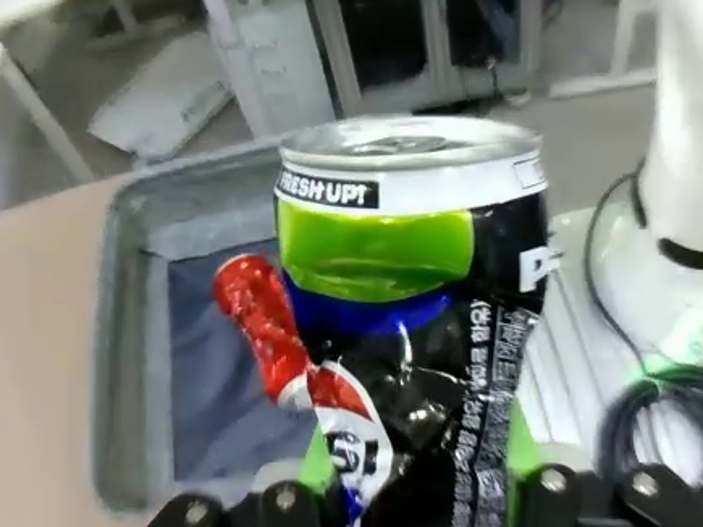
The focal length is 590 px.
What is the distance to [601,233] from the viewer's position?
605 millimetres

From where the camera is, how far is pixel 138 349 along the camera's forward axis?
460mm

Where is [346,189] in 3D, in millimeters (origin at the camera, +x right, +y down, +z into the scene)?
(-1, -13, 100)

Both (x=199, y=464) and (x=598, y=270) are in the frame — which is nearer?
(x=199, y=464)

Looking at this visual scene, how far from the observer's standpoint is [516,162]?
100 millimetres

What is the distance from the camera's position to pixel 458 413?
0.353ft

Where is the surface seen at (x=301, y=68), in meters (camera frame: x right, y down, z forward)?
(-0.142, -0.572, 1.651)

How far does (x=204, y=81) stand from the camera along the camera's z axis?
1998 mm

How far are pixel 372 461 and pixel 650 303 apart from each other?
47.8cm

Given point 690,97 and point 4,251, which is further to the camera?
point 4,251

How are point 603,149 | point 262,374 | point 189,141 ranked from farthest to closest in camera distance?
point 189,141, point 603,149, point 262,374

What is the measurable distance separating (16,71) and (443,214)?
5.255ft

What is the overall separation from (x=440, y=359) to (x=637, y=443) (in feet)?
1.621

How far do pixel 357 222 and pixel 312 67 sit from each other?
1.660 meters

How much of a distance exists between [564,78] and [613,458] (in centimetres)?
158.7

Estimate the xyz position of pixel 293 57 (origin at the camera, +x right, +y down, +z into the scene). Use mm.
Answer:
(-162, -594, 1613)

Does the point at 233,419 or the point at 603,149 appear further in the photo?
the point at 603,149

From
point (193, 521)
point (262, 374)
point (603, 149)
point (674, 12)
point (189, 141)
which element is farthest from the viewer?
point (189, 141)

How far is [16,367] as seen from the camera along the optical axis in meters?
0.485

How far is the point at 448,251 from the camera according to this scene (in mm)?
99

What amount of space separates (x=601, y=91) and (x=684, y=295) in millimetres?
1519

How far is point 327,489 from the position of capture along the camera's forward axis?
11.1 centimetres

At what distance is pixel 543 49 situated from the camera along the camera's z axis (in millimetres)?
1866
